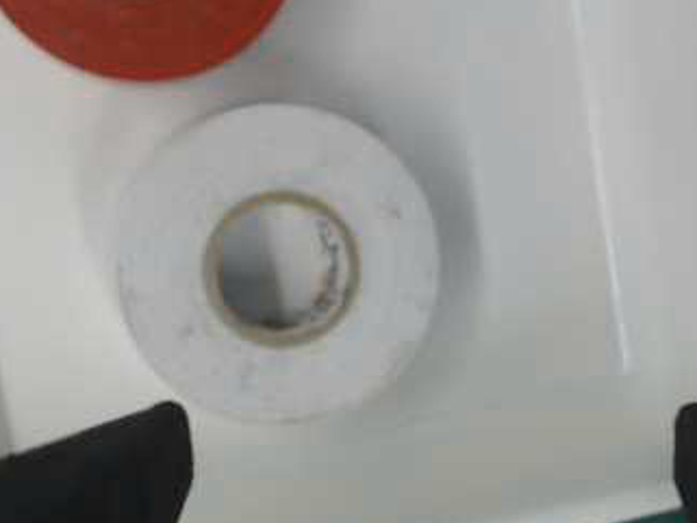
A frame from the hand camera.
the white tape roll how wide
Roughly is fine. Answer in a sentence.
The physical width of the white tape roll comes out to 74 millimetres.
